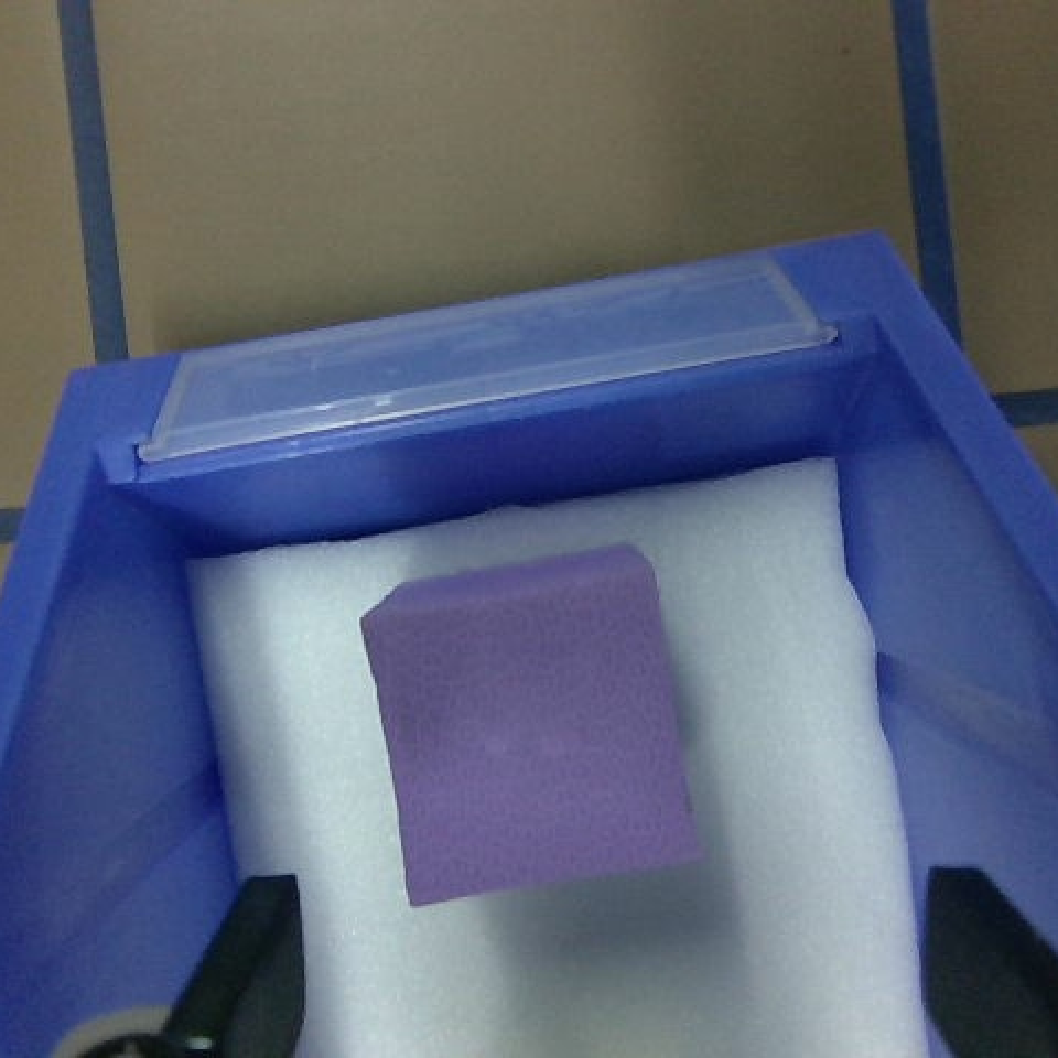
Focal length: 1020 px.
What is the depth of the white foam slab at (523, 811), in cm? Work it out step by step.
Physical size: about 16.7 cm
Endpoints: (239, 857), (889, 754)
Apparent size = sqrt((889 - 239)^2 + (857 - 754)^2) = 658 px
Depth = focal length * physical size / apparent size = 1020 * 16.7 / 658 = 25.9 cm
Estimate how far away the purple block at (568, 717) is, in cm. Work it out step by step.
Physical size: about 5.9 cm
Endpoints: (388, 749), (672, 700)
Apparent size = sqrt((672 - 388)^2 + (749 - 700)^2) = 288 px
Depth = focal length * physical size / apparent size = 1020 * 5.9 / 288 = 20.9 cm
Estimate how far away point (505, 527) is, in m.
0.262
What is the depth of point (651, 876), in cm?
26.0
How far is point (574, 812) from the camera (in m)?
0.209
